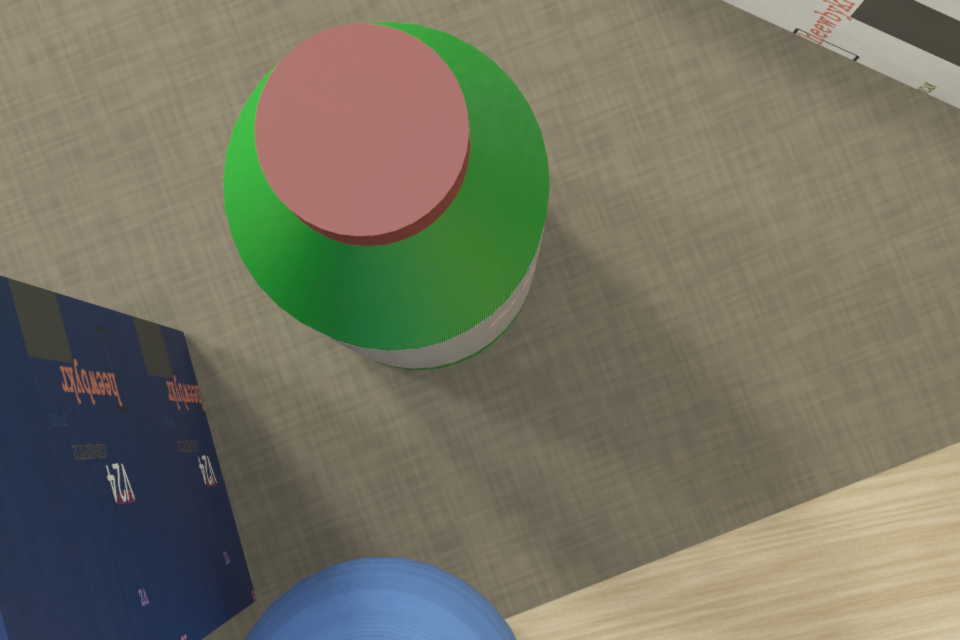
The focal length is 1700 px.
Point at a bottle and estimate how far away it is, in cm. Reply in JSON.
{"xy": [390, 192], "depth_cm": 23.7}
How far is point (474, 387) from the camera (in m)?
0.406
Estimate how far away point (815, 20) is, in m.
0.393
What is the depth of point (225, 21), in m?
0.412
